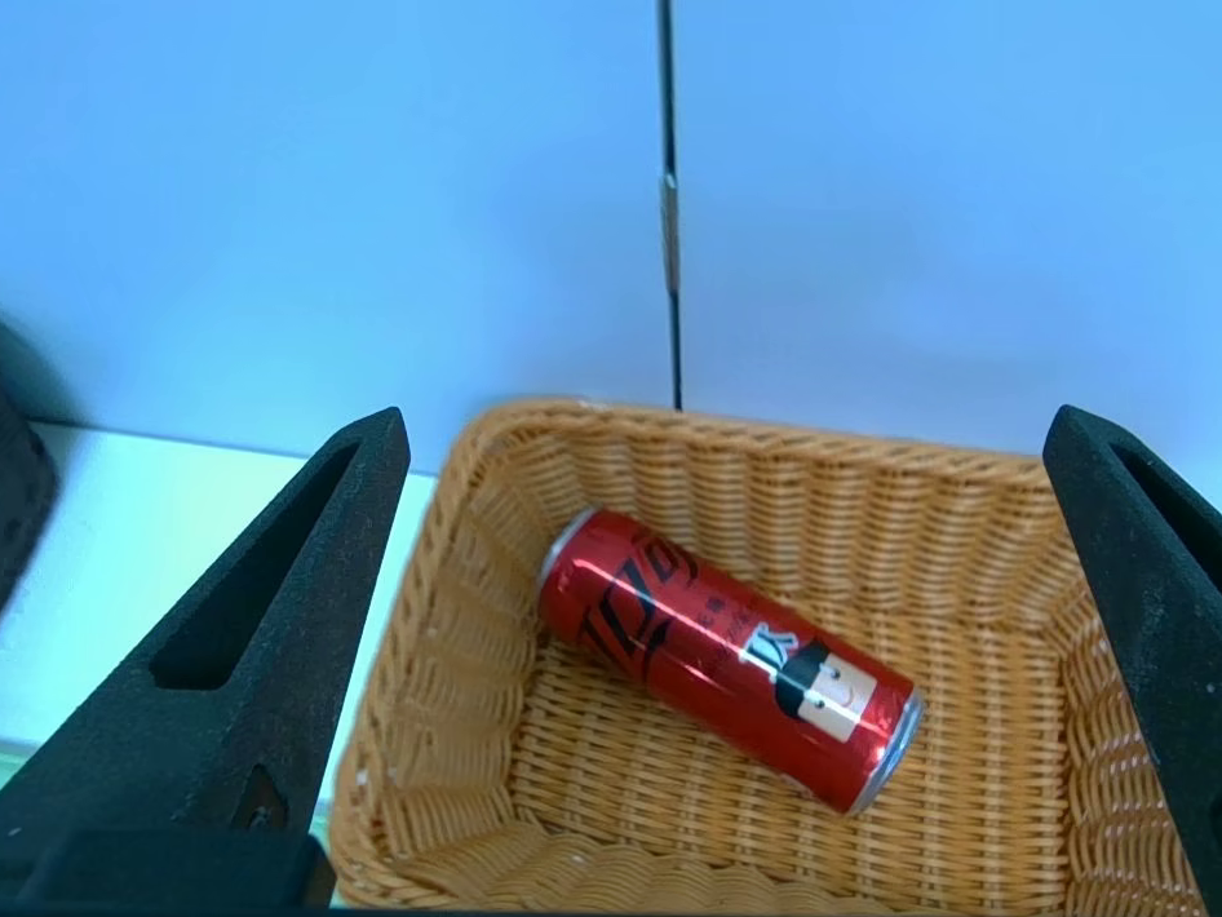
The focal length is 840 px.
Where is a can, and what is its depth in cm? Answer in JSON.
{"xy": [739, 663], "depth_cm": 31.5}
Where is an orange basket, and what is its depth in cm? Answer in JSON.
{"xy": [538, 796], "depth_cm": 34.2}
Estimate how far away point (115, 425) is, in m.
0.453
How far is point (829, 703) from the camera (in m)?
0.303
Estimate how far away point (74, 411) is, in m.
0.449
